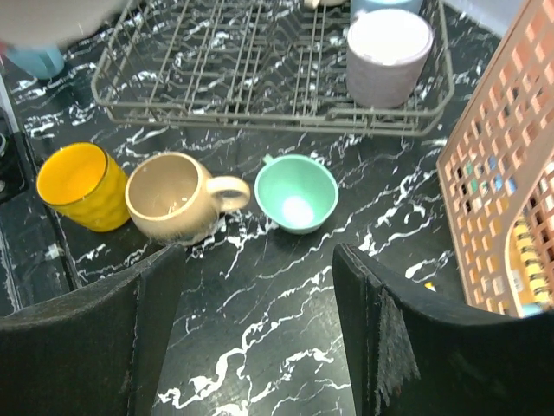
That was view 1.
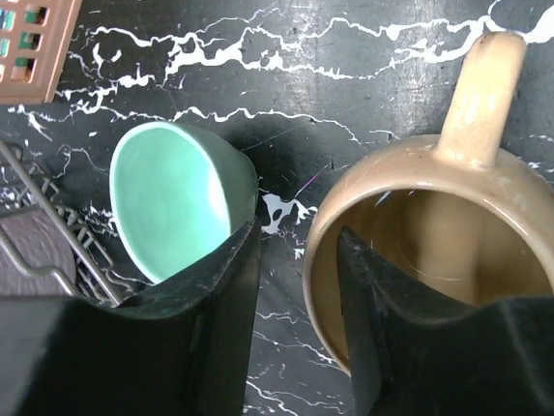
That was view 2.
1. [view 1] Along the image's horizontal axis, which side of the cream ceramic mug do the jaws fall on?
right
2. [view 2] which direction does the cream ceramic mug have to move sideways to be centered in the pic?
left
